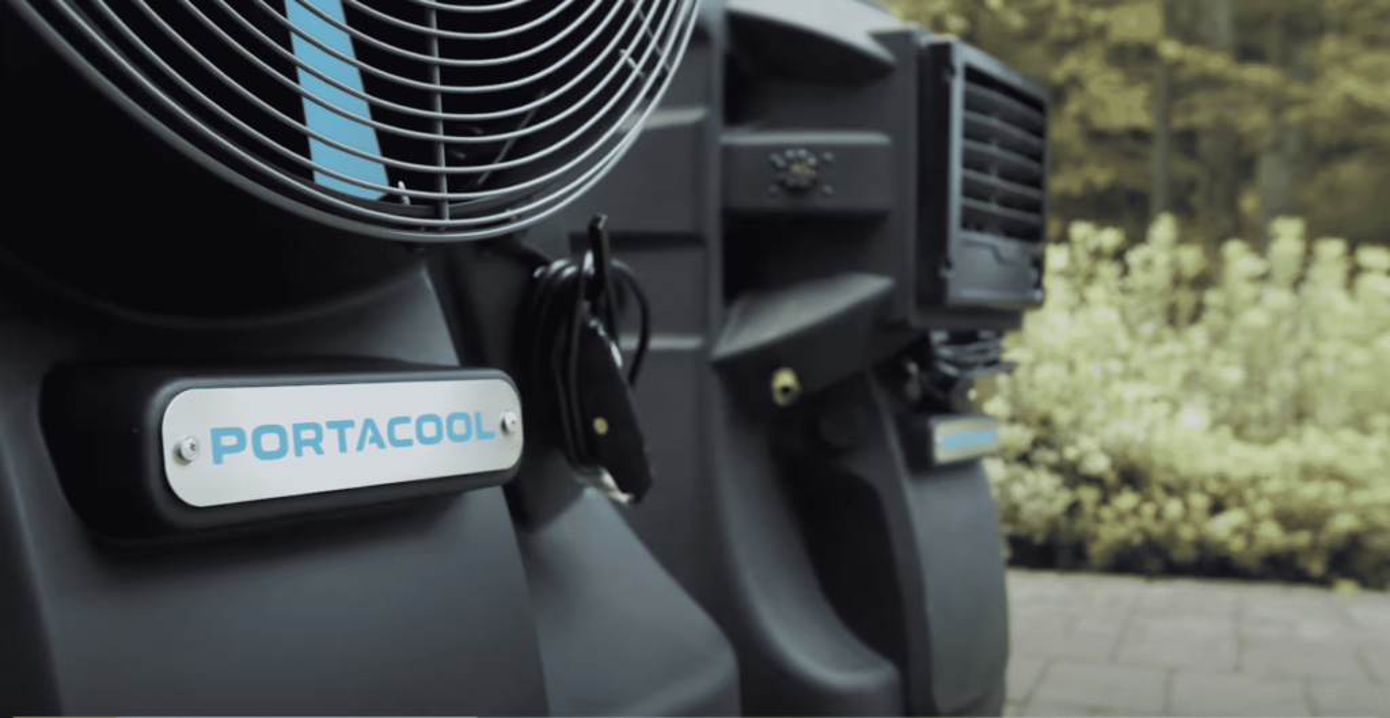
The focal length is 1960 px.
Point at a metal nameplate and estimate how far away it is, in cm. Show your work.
Pixel: (334, 437)
Endpoints: (164, 452), (520, 421)
Apparent span = sqrt((520 - 164)**2 + (452 - 421)**2) = 357 px
Real span ~ 23.7 cm
Distance from the camera = focal length * real span / apparent span = 1960 * 23.7 / 357 = 130.1 cm
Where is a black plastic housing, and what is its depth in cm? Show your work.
Pixel: (132, 447)
Endpoints: (49, 447), (516, 464)
Apparent span = sqrt((516 - 49)**2 + (464 - 447)**2) = 467 px
Real span ~ 29.4 cm
Distance from the camera = focal length * real span / apparent span = 1960 * 29.4 / 467 = 123.4 cm
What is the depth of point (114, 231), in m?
1.26
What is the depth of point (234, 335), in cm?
134.4
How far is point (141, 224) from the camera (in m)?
1.26
